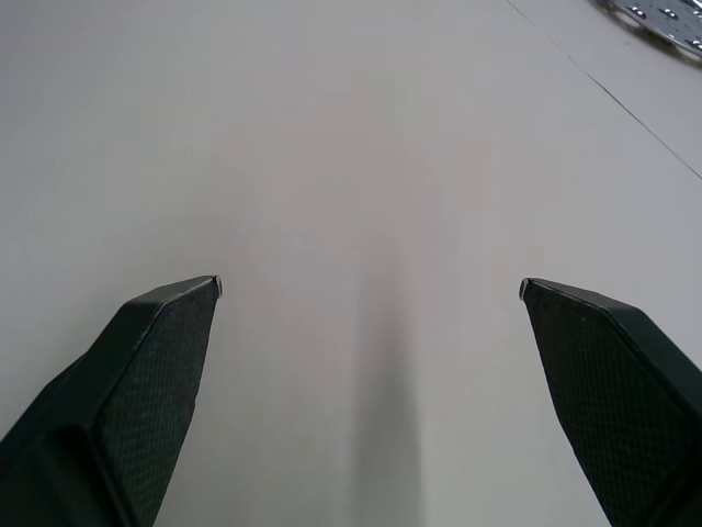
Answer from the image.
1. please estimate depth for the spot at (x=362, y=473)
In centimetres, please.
Roughly 12.1 centimetres
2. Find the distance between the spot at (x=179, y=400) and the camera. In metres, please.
Roughly 0.076 metres
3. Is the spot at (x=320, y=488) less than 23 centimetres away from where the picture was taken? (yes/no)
Yes
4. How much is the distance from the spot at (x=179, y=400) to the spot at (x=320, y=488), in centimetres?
Roughly 5.7 centimetres
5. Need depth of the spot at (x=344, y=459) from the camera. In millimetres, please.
Roughly 122 millimetres
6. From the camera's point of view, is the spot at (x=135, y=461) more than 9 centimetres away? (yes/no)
No
